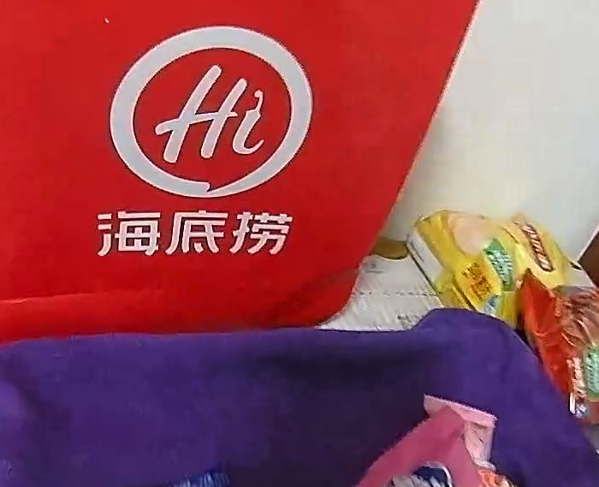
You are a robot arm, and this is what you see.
Of pixel (583,254) and pixel (31,210), nearest the camera position is pixel (31,210).
The distance separating pixel (428,24) and pixel (206,456) is roughly 0.233 m.
Seen from the camera, pixel (550,336) lies at a depth of 0.358 m.
Going straight from pixel (583,254) to pixel (31,210) covers 0.675 m.
